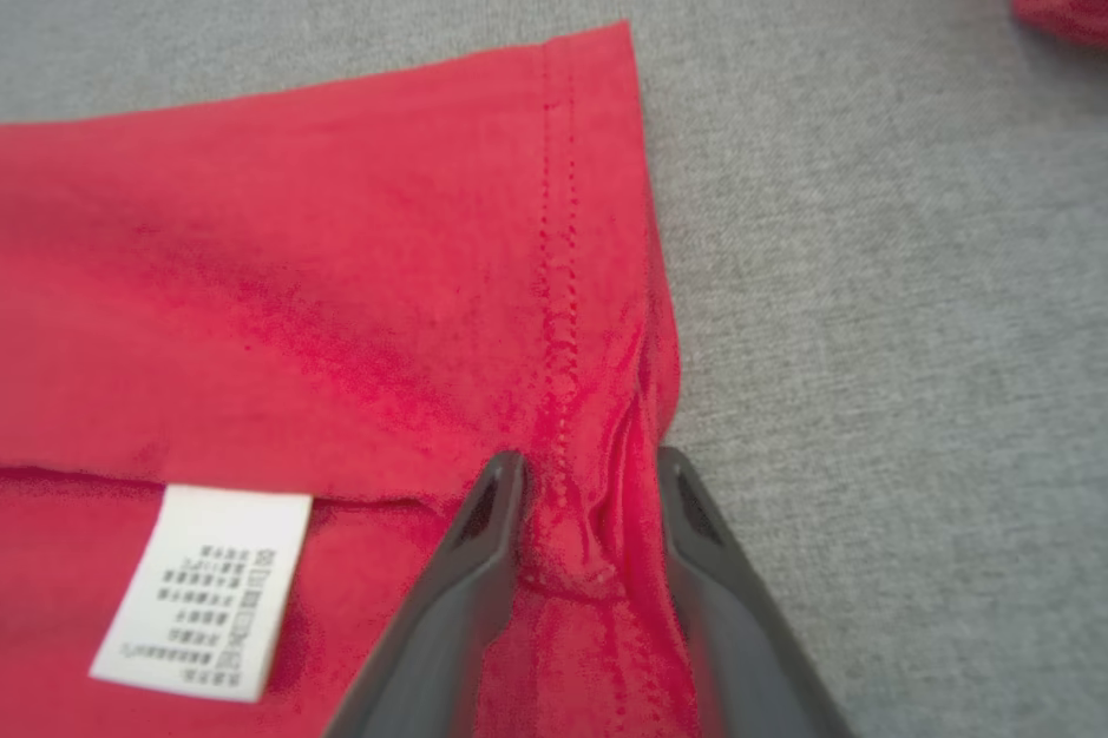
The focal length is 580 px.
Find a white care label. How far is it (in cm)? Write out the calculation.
Position in the image: (207, 586)
Edge pixels: (173, 693), (227, 490)
Size in the image = √((227 - 173)² + (693 - 490)²) = 210 px
True size ≈ 3.4 cm
Depth = focal length · true size / size in the image = 580 · 3.4 / 210 = 9.4 cm
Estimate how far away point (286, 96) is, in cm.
13.7
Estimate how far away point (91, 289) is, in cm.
12.5
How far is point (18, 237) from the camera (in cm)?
12.8
